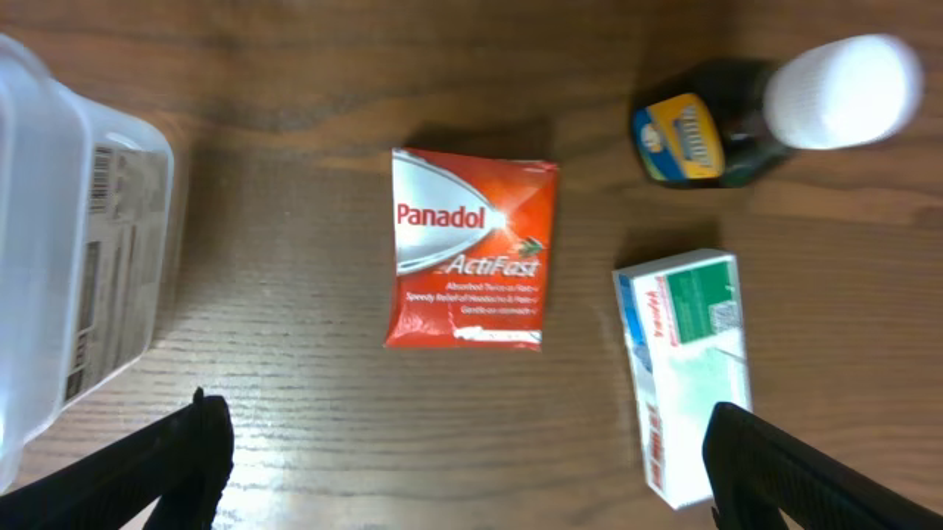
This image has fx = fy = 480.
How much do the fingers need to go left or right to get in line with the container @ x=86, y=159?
For the container @ x=86, y=159: 11.6 cm left.
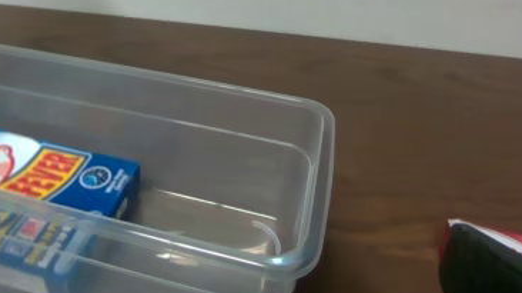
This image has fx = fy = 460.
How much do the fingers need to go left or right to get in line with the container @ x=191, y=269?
For the container @ x=191, y=269: 0.9 cm left.
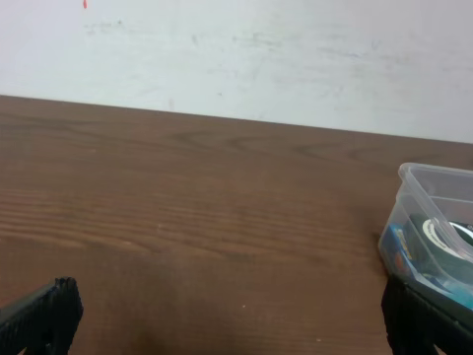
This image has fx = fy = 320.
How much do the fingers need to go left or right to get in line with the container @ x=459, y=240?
For the container @ x=459, y=240: 17.9 cm right.
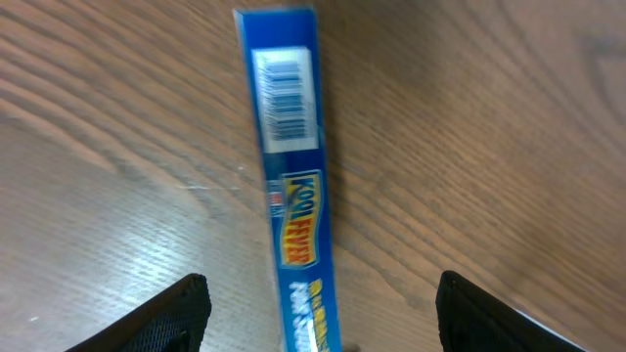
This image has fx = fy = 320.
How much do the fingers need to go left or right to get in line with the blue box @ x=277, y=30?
For the blue box @ x=277, y=30: 1.2 cm left.
